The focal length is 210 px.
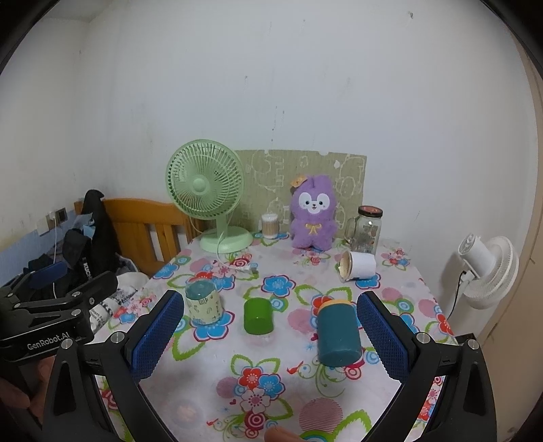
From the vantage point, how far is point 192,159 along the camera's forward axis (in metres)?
0.474

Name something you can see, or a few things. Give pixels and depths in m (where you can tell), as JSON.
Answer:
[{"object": "white cup", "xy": [358, 266], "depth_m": 0.438}, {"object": "green cup", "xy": [258, 316], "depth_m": 0.319}, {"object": "floral tablecloth", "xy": [272, 384], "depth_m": 0.242}, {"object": "white fan", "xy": [489, 269]}]

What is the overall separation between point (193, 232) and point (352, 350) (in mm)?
674

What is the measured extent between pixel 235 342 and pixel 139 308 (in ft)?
0.761

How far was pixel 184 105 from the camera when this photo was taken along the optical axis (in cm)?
60.7

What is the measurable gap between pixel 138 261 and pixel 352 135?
1074mm

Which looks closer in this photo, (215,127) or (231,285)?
(231,285)

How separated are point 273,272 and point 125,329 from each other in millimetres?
372

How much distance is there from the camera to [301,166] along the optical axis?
637mm

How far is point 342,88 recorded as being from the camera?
508 mm

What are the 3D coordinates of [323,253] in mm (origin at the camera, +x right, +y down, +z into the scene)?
(156, 60, 599)

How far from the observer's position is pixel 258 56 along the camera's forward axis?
50.3 cm

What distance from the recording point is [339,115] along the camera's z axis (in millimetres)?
547

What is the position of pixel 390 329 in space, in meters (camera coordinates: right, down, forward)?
(0.052, 0.042, 0.073)

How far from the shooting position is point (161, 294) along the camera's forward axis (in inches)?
16.63

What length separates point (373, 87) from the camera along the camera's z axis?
1.584 ft

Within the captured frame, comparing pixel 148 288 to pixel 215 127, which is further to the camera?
pixel 215 127

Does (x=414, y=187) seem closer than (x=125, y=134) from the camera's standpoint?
Yes
